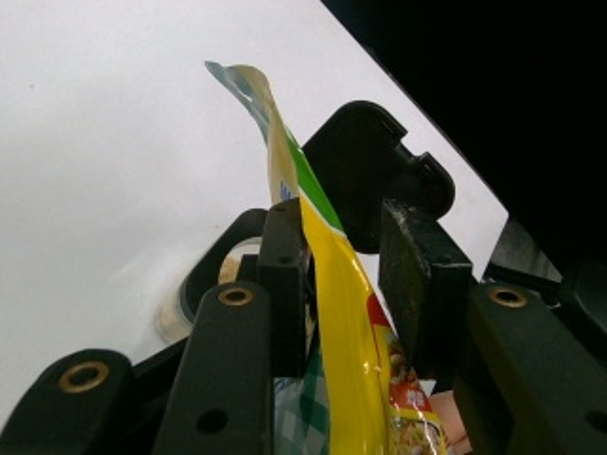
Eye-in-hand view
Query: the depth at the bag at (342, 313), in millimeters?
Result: 92 millimeters.
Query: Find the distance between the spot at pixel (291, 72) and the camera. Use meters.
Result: 0.40 meters.
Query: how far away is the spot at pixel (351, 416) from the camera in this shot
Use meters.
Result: 0.08 meters.
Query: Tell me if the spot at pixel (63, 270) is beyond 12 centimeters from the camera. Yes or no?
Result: Yes.
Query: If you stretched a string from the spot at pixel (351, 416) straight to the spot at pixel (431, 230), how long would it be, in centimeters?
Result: 4 centimeters.
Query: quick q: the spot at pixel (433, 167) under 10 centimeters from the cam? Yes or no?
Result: No.
